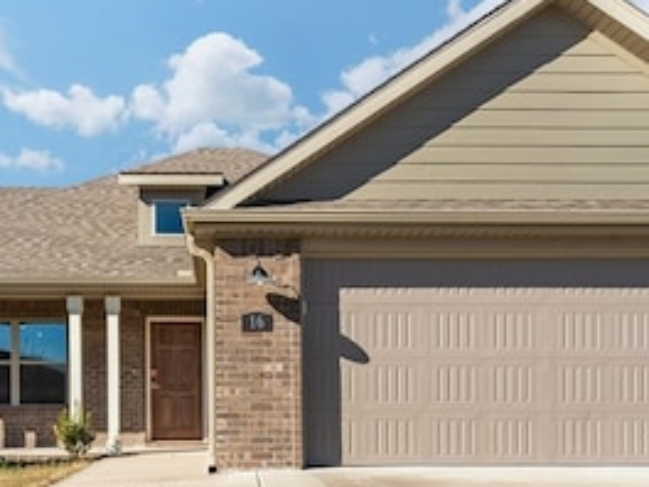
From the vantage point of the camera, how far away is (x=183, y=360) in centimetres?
1296

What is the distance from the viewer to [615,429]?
909 centimetres

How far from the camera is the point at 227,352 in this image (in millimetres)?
8644

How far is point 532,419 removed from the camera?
9016 mm

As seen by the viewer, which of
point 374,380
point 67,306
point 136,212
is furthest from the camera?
point 136,212

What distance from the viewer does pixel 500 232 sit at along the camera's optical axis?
30.3 feet

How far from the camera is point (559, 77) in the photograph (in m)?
9.90

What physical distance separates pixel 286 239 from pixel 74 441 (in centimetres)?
484

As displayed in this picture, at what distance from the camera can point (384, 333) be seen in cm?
903

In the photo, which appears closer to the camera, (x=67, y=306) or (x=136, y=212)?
(x=67, y=306)

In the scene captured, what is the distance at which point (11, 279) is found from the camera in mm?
11717

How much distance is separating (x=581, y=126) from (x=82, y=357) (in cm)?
815

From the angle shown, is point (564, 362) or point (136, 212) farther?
point (136, 212)

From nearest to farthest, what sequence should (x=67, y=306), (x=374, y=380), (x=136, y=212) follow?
1. (x=374, y=380)
2. (x=67, y=306)
3. (x=136, y=212)

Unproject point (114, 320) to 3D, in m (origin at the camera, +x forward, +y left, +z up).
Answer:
(11.90, 3.21, -1.19)

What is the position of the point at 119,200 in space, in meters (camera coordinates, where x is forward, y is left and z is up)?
(16.14, 4.18, 0.84)

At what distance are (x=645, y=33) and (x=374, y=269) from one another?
13.2 feet

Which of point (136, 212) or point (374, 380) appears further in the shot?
point (136, 212)

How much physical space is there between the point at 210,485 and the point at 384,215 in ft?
11.4

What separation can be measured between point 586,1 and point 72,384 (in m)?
8.76

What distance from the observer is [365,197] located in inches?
366

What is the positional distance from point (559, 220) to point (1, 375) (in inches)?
360

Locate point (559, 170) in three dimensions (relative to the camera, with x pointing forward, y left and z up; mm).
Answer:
(9691, -2678, 786)
